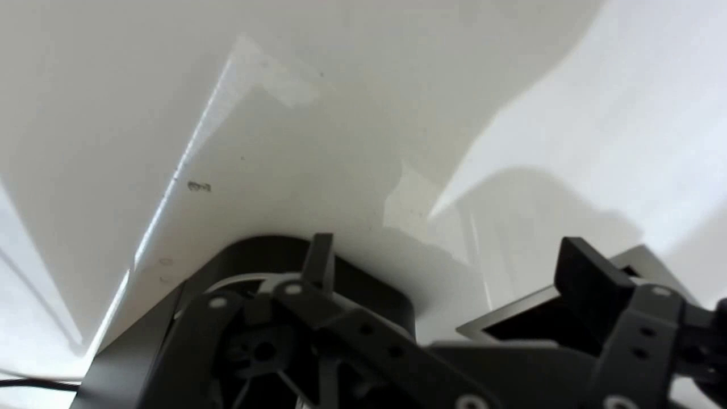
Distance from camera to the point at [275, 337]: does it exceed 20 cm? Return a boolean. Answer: false
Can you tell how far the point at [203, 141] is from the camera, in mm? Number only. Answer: 260
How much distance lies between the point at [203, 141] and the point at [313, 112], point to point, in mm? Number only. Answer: 74
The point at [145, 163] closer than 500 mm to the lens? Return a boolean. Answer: true
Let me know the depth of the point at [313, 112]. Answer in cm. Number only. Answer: 24
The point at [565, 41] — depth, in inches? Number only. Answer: 8
